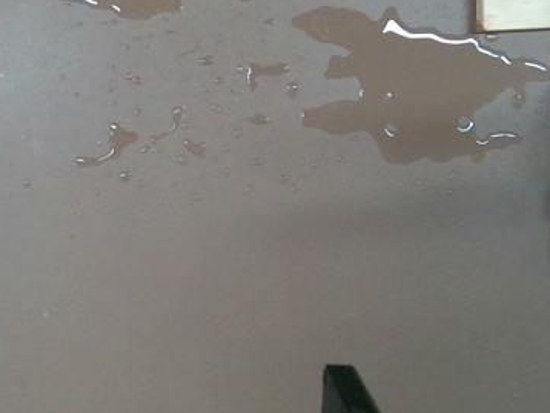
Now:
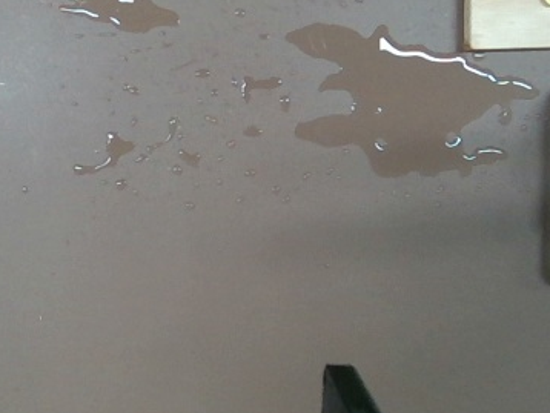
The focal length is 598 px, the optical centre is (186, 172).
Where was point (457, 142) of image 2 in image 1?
[469, 126]
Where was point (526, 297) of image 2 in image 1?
[541, 283]
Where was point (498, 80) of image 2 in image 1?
[512, 62]
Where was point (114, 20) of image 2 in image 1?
[115, 7]
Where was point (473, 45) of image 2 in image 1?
[486, 26]
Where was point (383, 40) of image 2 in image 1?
[392, 23]
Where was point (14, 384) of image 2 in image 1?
[21, 381]
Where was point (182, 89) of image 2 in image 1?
[185, 77]
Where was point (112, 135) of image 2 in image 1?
[115, 126]
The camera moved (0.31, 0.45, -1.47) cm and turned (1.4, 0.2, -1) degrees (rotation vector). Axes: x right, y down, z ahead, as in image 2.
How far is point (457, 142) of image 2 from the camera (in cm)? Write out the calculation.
Same point in image 1: (469, 126)
Lens distortion: small
Corrected for the turn = (469, 126) rotated by (-1.4, -0.2, 1) degrees = (467, 146)
Parallax in x = 467 - 457 = 10 px
Pixels from centre = 467 - 186 = 281 px
Depth = (focal length * move right - pixels from centre * move ahead) / parallax = (598 * 0.31 - 281 * (-1.47)) / 10 = (185.38 - (-413.07)) / 10 = 598.45 / 10 = 59.8 cm
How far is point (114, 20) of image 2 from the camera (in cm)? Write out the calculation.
Same point in image 1: (115, 7)
Lens distortion: small
Corrected for the turn = (115, 7) rotated by (-1.4, -0.2, 1) degrees = (116, 21)
Parallax in x = 116 - 114 = 2 px, too small to triangulate
Depth by eye ≈ 57.5 cm
